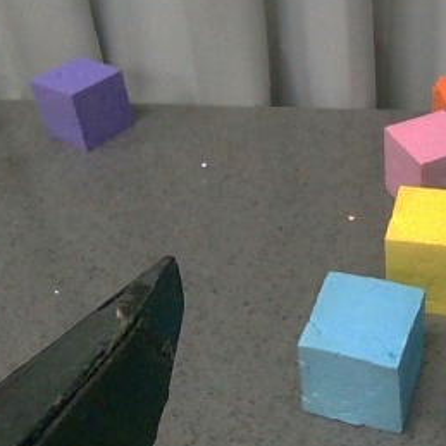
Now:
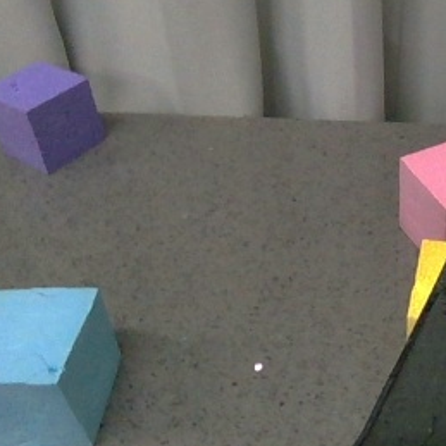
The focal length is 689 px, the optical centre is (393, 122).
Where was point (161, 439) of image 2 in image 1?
[186, 342]
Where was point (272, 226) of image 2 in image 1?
[278, 189]
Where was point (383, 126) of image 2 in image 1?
[374, 112]
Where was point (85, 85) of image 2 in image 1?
[118, 75]
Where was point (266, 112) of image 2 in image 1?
[273, 102]
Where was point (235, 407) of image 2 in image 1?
[246, 320]
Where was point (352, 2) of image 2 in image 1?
[346, 3]
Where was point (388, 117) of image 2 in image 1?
[379, 106]
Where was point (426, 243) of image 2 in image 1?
[402, 188]
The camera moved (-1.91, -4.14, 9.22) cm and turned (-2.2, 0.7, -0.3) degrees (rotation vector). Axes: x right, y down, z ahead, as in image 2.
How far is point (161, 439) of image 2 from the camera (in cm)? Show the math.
Same point in image 1: (186, 342)
Lens distortion: too large to triangulate
Depth by eye: about 36.1 cm
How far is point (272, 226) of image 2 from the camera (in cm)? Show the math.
Same point in image 1: (278, 189)
Lens distortion: small
Corrected for the turn = (278, 189) rotated by (2.2, -0.7, 0.3) degrees = (269, 162)
Disparity in y = 162 - 226 = -64 px
Pixels from centre = 162 - 122 = 40 px
Depth = (focal length * move down - pixels from centre * move ahead) / disparity = (689 * (-4.14) - 40 * 9.22) / (-64) = (-2852.46 - 368.8) / (-64) = -3221.26 / (-64) = 50.3 cm
